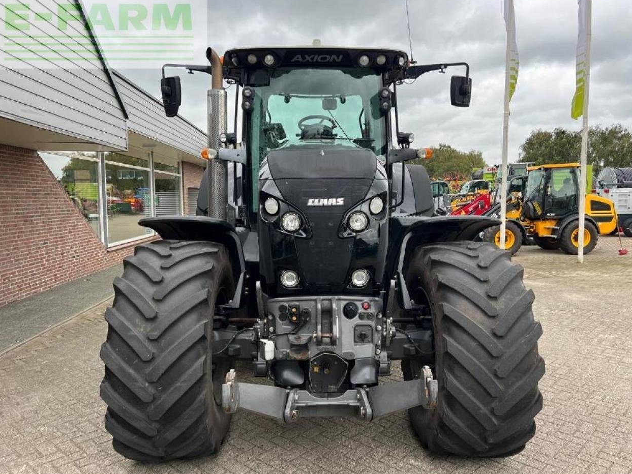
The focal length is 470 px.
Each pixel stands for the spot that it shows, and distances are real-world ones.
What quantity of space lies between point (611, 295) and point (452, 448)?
637 cm

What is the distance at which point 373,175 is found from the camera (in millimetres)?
2672

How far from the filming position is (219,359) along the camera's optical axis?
3.05 meters

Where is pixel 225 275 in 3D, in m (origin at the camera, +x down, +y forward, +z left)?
(0.25, 3.01, 0.57)

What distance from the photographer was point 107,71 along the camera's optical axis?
8.49m

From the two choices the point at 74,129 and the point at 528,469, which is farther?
the point at 74,129

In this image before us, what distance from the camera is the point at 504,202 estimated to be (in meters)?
11.2

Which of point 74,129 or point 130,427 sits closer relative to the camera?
point 130,427

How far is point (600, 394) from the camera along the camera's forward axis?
382 centimetres

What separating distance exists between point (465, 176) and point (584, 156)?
5382 cm

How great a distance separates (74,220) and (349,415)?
331 inches

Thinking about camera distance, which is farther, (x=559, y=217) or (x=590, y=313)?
(x=559, y=217)

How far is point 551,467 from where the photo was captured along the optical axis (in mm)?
2780

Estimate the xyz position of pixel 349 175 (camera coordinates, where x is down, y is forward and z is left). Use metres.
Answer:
(-0.34, 2.63, -0.19)

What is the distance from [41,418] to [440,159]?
67677mm

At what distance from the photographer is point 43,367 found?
4.59 metres

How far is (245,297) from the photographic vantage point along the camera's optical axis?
323 centimetres

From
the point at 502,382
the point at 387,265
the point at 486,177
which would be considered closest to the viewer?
the point at 502,382

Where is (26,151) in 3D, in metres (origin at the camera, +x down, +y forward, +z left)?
(-1.43, 7.91, 4.83)

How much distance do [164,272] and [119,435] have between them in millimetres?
878

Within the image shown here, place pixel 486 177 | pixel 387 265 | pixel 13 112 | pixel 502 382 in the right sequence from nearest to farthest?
1. pixel 502 382
2. pixel 387 265
3. pixel 13 112
4. pixel 486 177

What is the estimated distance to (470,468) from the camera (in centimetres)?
275

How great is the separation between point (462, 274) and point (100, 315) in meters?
5.57
